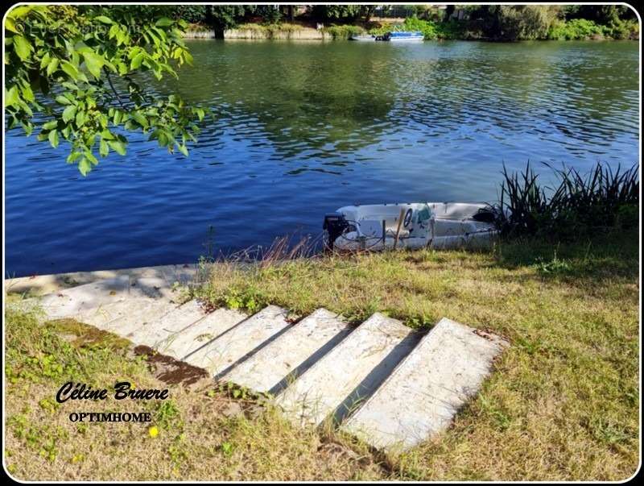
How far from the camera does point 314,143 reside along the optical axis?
21.2m

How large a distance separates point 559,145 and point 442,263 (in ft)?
52.9

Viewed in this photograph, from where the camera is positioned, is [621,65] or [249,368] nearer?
[249,368]

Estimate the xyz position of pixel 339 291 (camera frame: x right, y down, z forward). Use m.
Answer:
(0.21, 0.57, 6.29)

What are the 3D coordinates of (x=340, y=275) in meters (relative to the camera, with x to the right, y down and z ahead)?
(0.25, 0.42, 6.94)

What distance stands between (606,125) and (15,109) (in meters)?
25.6

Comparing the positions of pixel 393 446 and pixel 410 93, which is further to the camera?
pixel 410 93

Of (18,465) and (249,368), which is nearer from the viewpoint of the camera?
(18,465)

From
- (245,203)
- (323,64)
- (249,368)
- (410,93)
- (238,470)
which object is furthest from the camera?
(323,64)

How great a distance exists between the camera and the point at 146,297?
6.61 m

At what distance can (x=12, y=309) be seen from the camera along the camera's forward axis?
5.46 metres

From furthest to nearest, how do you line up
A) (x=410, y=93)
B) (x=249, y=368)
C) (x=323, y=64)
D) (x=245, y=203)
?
1. (x=323, y=64)
2. (x=410, y=93)
3. (x=245, y=203)
4. (x=249, y=368)

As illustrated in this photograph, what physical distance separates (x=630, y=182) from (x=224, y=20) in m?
55.5

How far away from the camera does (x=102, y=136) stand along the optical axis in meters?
4.25

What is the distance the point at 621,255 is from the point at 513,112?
21.8 m

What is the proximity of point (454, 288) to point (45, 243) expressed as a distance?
9.98m

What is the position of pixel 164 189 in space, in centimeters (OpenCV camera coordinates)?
(-482, -165, 1623)

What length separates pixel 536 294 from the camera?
617cm

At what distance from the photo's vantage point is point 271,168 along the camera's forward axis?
18.5 m

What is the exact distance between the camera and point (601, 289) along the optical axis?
621 centimetres

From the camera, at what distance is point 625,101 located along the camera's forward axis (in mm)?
29344

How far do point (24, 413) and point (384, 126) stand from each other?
21.6m

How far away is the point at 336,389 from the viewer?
4.32 m
